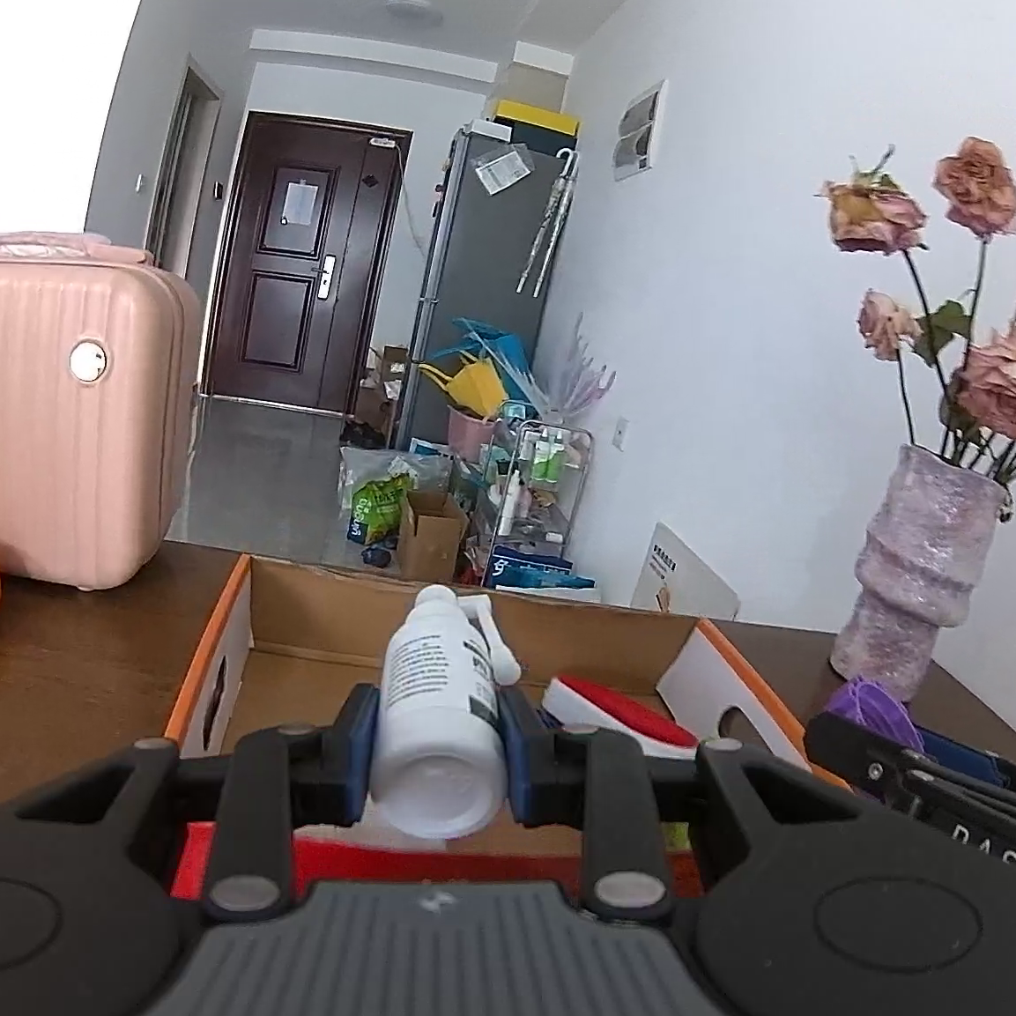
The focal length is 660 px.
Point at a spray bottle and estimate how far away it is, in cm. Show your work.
Position in the image: (441, 711)
Opposite edges: (378, 707), (498, 719)
Size in pixels = √((498 - 378)² + (719 - 707)²) = 121 px
Real size ≈ 2.4 cm
Distance from the camera = focal length · real size / size in pixels = 660 · 2.4 / 121 = 13.1 cm
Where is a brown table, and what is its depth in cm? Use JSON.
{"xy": [32, 685], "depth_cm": 33.5}
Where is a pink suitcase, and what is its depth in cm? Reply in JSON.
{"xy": [5, 411], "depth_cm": 36.9}
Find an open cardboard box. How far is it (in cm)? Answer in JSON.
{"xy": [328, 606], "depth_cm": 42.6}
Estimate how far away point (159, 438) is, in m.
0.429
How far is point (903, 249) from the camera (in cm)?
34.6
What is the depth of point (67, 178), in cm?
201.5
